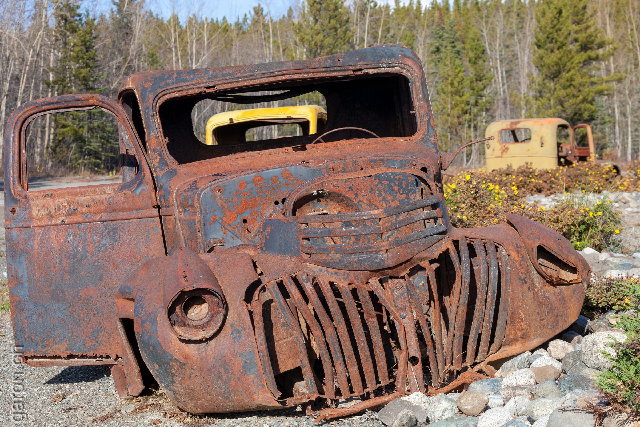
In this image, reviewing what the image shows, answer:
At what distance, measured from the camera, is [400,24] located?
48.4 meters

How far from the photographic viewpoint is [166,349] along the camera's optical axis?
106 inches

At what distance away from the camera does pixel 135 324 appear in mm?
2809

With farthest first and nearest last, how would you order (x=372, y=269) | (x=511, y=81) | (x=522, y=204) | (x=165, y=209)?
(x=511, y=81) > (x=522, y=204) > (x=165, y=209) > (x=372, y=269)

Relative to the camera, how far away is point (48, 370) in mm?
4281

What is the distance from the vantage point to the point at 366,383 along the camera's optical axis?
2879 millimetres

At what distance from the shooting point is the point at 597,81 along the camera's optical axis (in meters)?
28.2

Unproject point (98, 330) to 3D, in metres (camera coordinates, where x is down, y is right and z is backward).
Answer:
(0.74, -1.41, -3.51)

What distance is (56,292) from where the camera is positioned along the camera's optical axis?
358 centimetres

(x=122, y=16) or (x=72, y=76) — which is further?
(x=122, y=16)

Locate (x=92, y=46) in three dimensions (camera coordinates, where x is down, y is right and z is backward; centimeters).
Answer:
(-754, -1027, -2503)

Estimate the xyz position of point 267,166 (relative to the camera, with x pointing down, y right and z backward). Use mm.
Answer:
(-294, -327, -3477)

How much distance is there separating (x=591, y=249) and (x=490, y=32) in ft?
141

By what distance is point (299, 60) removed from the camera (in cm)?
379

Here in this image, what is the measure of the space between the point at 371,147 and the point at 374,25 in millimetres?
31591

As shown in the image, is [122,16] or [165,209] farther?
[122,16]

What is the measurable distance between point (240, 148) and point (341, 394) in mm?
2409

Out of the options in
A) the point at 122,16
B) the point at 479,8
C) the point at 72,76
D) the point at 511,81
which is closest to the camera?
the point at 72,76

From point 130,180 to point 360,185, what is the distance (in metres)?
1.64

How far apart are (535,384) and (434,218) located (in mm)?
1046

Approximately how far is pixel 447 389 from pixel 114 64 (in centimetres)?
3026

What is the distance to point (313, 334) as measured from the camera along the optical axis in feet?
9.07

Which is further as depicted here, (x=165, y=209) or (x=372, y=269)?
(x=165, y=209)
